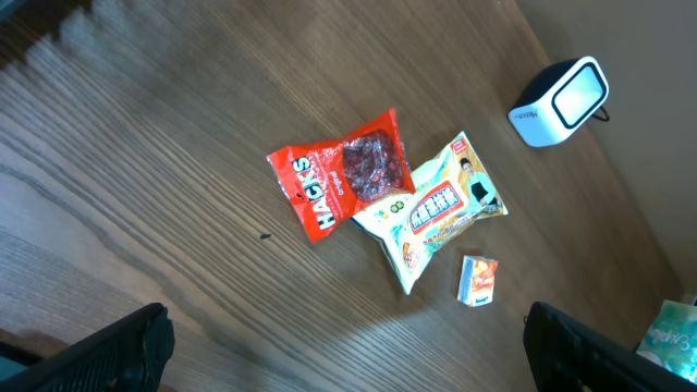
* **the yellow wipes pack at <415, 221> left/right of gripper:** Right
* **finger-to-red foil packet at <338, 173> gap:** 32.0 cm
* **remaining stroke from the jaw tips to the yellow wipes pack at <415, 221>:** 33.8 cm
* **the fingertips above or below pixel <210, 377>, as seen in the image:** Above
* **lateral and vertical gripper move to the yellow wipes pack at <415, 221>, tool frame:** Right 8.8 cm, down 16.4 cm
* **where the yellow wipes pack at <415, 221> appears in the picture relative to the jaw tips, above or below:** Above
